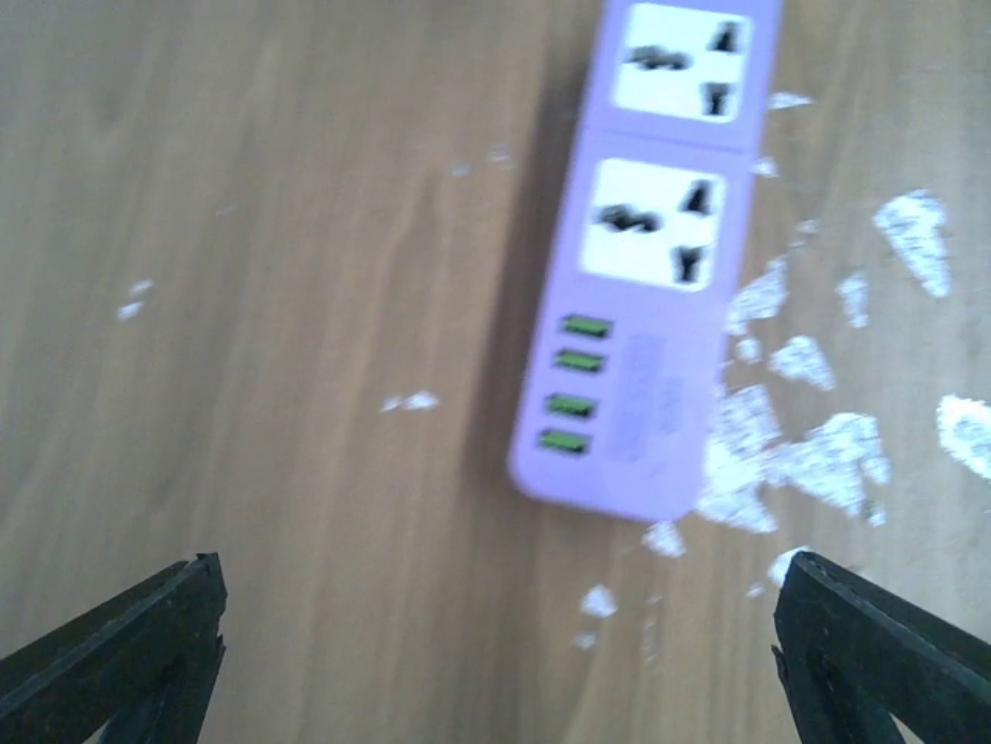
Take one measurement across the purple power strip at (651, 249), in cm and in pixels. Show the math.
True span ≈ 4.9 cm
Edges: (556, 233), (739, 265)
Span in pixels = √((739 - 556)² + (265 - 233)²) = 186 px
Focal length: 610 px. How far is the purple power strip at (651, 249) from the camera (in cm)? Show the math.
Distance = focal length · true span / span in pixels = 610 · 4.9 / 186 = 16.1 cm
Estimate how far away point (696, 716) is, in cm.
16.9
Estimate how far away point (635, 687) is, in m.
0.174
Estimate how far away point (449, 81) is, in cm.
22.4
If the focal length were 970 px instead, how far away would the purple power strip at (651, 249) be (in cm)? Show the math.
Distance = focal length · true span / span in pixels = 970 · 4.9 / 186 = 25.6 cm
